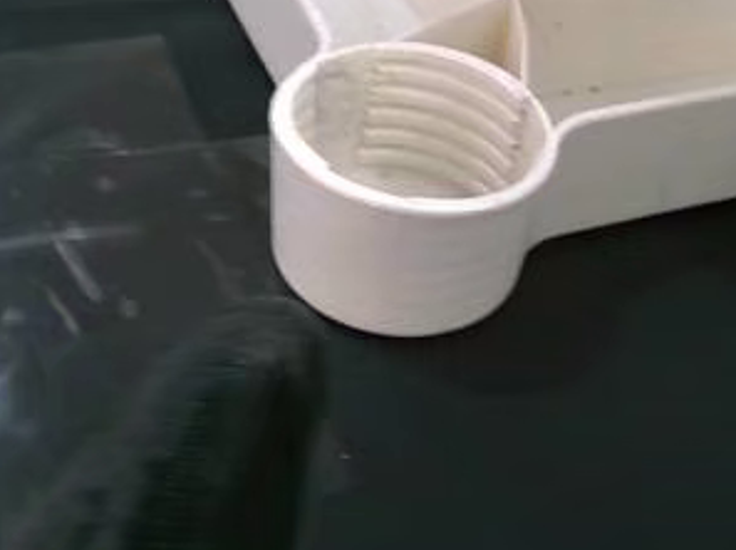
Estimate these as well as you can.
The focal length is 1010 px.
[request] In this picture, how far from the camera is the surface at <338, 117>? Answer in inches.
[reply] 8.1 in
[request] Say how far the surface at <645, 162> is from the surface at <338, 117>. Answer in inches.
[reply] 2.7 in
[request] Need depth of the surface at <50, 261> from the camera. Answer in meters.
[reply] 0.207 m
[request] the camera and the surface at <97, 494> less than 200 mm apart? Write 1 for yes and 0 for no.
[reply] 1
